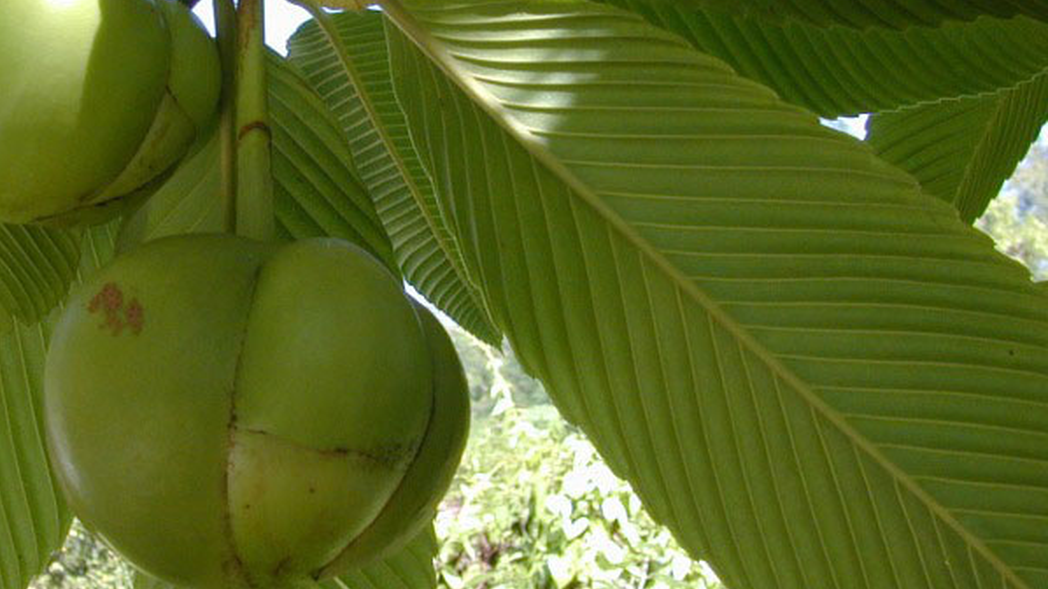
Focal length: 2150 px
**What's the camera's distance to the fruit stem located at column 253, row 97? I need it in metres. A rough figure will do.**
That's 0.56 m.

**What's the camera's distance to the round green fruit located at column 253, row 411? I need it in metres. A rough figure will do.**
That's 0.49 m.

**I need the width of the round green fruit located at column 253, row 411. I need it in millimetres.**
Roughly 98 mm.

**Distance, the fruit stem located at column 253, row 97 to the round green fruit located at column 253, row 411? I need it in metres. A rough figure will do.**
It's about 0.10 m.

